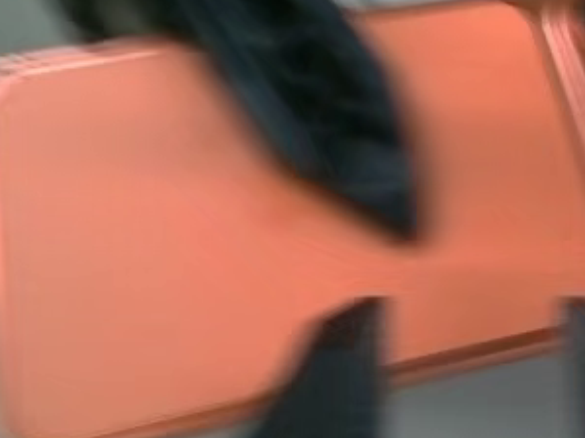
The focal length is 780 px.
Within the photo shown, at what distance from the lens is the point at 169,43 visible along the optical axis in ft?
0.501

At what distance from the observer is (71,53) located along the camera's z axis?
0.153m

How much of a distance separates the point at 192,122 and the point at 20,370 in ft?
0.170

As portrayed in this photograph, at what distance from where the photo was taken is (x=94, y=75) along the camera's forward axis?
0.150 m

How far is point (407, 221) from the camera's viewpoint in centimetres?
13.8

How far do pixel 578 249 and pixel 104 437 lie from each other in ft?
0.294

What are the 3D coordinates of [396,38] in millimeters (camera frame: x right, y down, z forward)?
(20, -35, 151)

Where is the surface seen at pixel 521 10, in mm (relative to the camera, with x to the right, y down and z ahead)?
(47, -43, 156)

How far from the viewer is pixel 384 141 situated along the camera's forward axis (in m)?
0.140

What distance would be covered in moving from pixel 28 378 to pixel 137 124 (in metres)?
0.048

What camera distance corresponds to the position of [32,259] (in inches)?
5.45

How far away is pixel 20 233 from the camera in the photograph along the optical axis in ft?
0.459

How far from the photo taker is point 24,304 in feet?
0.445

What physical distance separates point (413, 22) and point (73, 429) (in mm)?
97

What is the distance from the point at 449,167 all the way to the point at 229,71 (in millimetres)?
43

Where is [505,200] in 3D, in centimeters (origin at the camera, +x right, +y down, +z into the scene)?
(4.0, -0.4, 14.2)

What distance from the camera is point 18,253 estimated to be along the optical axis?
13.9cm
